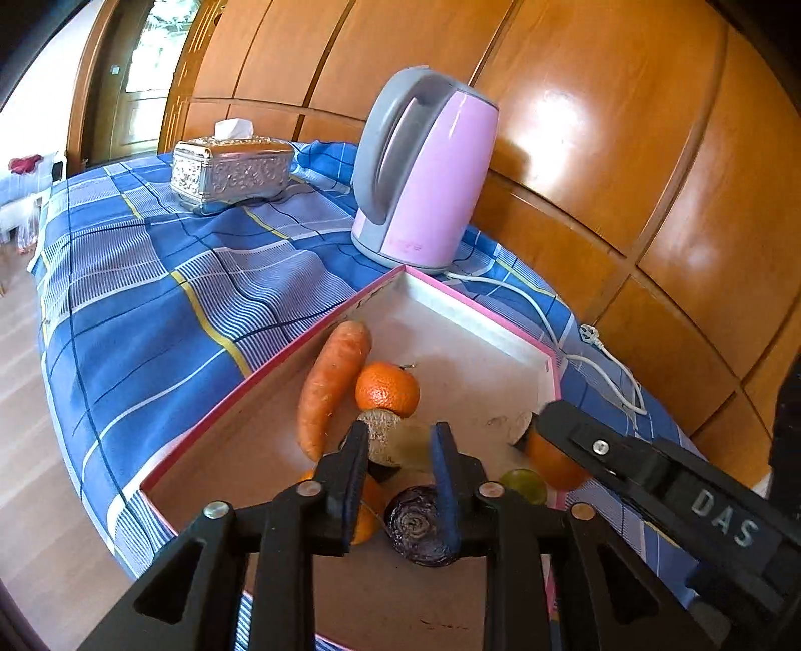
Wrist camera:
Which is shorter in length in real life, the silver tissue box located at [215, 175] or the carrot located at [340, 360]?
the carrot
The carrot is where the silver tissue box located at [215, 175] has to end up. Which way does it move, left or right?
right
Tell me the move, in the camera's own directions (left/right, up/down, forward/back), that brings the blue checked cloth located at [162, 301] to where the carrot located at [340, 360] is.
right: 14.7 centimeters, down: 4.3 centimeters, back: 0.4 centimeters
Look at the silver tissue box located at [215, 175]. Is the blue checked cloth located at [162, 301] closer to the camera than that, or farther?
closer
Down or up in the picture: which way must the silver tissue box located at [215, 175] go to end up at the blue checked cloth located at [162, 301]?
down
